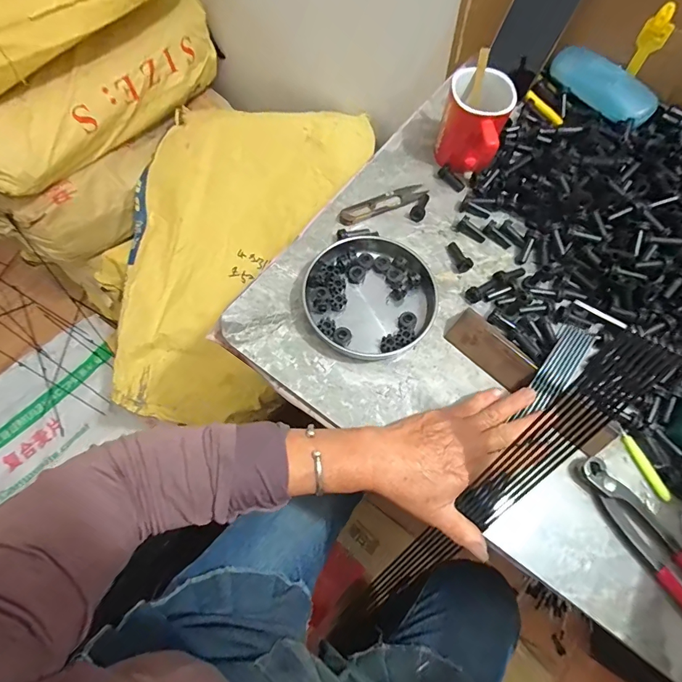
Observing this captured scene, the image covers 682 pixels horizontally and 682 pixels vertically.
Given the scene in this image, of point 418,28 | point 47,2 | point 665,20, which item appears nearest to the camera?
point 665,20

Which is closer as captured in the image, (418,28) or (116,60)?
(116,60)

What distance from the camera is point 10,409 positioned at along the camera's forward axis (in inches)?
47.97

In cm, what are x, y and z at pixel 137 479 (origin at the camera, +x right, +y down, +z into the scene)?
(-15.3, 10.4, 29.8)

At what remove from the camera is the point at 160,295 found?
0.893 m

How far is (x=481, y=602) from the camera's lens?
0.534 meters

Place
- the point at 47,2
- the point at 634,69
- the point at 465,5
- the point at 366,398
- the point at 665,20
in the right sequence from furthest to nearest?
the point at 47,2, the point at 465,5, the point at 634,69, the point at 665,20, the point at 366,398

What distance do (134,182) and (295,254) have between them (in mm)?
730

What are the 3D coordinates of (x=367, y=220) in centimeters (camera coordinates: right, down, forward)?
(3.2, -14.7, 48.6)

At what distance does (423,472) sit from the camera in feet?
1.109

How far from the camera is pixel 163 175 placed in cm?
86.5

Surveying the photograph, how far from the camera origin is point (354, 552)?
103.5 cm

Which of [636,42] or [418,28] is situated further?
[418,28]

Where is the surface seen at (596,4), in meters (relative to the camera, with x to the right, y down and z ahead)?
(0.337, -0.444, 0.524)

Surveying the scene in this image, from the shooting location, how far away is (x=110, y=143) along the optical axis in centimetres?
87.8

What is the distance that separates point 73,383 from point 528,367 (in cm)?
134.3

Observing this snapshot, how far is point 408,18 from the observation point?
1.311m

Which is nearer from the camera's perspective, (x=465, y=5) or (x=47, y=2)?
(x=465, y=5)

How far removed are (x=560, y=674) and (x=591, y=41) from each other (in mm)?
1347

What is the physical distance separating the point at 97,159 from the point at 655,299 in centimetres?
104.5

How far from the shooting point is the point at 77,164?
2.770 feet

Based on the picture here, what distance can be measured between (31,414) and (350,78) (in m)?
1.544

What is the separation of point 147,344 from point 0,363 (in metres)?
0.811
